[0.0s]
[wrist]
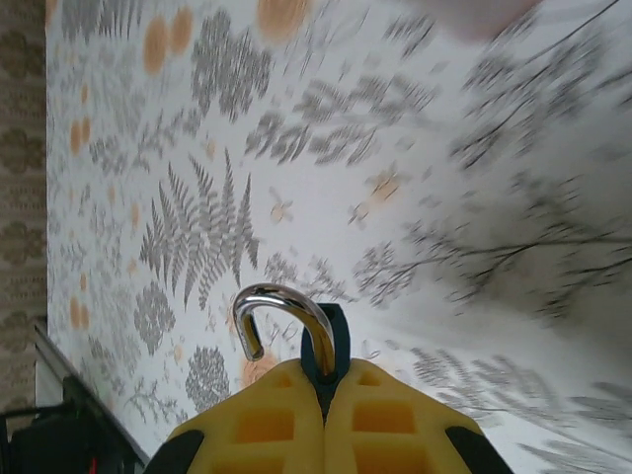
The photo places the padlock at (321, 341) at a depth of eight centimetres.
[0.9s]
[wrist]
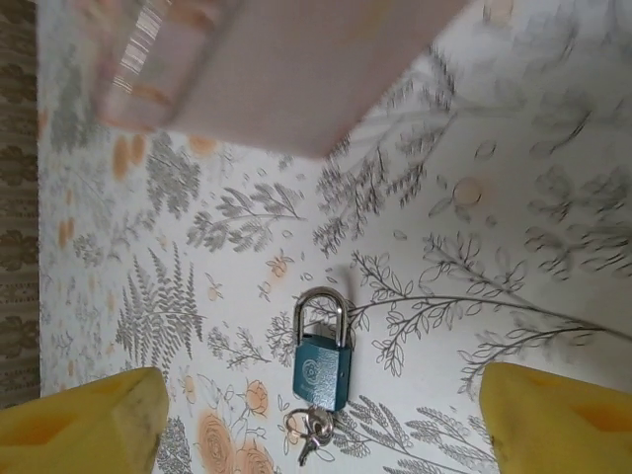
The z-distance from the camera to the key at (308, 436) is seventeen centimetres.
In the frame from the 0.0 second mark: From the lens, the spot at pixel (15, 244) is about fifty-nine centimetres away.
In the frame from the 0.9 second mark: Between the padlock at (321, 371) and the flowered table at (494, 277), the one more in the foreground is the flowered table.
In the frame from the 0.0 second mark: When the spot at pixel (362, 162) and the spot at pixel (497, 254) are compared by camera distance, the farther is the spot at pixel (362, 162).
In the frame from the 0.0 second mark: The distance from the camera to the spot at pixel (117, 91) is thirty-four centimetres.
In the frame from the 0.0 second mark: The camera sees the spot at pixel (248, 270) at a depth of twenty-one centimetres.
